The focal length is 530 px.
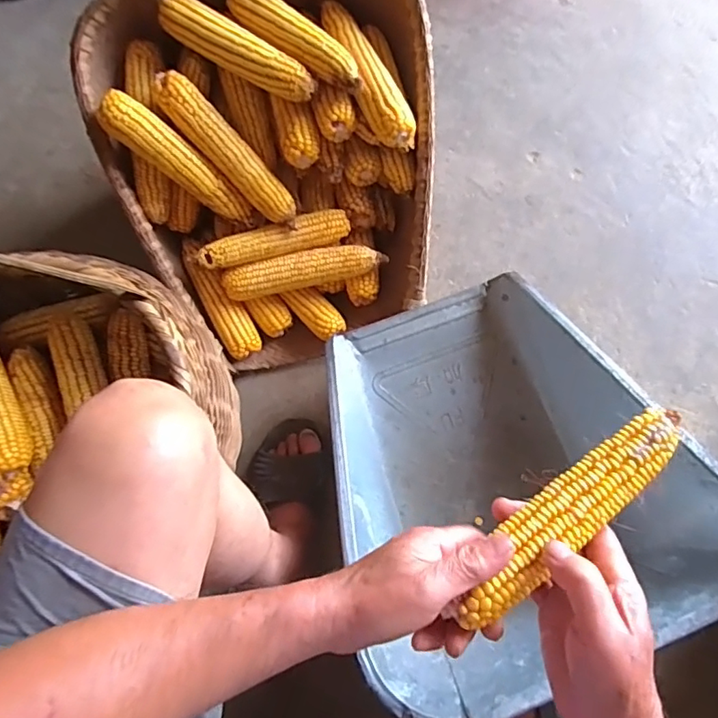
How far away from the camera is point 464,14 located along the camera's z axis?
3.255ft

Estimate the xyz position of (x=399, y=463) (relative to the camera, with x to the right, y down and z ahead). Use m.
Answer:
(0.057, 0.147, 0.752)

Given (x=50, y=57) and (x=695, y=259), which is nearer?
(x=695, y=259)

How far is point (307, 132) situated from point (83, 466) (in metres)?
0.518

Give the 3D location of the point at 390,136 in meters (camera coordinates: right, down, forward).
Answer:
(0.039, -0.275, 0.661)

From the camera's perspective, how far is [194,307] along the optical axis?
767mm

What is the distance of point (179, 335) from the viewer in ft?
1.821

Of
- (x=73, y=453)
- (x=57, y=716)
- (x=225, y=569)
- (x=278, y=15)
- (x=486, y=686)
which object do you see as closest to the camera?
(x=57, y=716)

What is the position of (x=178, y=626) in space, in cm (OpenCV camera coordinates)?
(-10.5, 15.5, 31.2)

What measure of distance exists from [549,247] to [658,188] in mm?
224

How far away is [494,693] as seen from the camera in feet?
1.691

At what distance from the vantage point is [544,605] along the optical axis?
15.18 inches

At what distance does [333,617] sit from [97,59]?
70.1cm

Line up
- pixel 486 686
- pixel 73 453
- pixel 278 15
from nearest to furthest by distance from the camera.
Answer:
1. pixel 73 453
2. pixel 486 686
3. pixel 278 15

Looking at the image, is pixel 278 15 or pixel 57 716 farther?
pixel 278 15

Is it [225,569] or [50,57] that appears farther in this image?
[50,57]

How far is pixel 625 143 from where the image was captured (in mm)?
917

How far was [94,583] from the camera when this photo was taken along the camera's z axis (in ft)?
1.075

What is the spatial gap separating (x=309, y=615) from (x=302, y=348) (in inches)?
21.36

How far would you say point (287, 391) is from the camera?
0.836 meters

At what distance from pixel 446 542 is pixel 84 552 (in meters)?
0.228

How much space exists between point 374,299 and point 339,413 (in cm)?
21.0

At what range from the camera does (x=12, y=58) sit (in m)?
0.958
